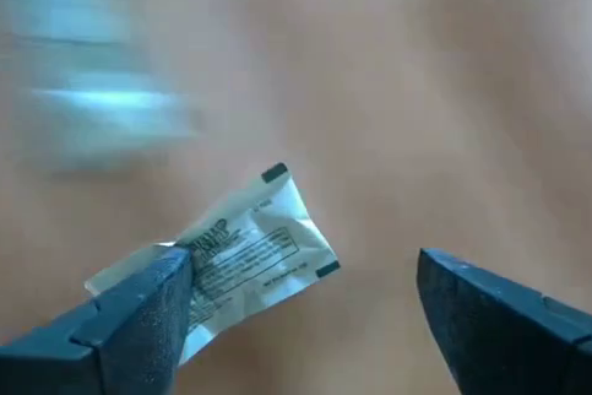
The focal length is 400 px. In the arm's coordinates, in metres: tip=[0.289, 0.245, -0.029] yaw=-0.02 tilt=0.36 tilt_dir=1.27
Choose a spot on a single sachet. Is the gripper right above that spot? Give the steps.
Single sachet: at (248, 249)
Where the gripper would land: (310, 263)
Offset right in the image ≈ -0.018 m
Offset up in the image ≈ 0.007 m
Image right, in the arm's axes = (cos(yaw), sin(yaw)) = (cos(-0.02), sin(-0.02)) = (1.000, -0.020)
Image up, in the arm's axes = (-sin(yaw), cos(yaw)) = (0.020, 1.000)
Move = offset right * image right + offset up * image up = -0.018 * (1.000, -0.020) + 0.007 * (0.020, 1.000) = (-0.018, 0.007) m
New position = tip + move = (0.289, 0.245) + (-0.018, 0.007) = (0.271, 0.252) m
Distance to move = sqrt((-0.018)^2 + 0.007^2) = 0.019 m
Lined up (within 0.02 m)? 0.019 < 0.02, so yes
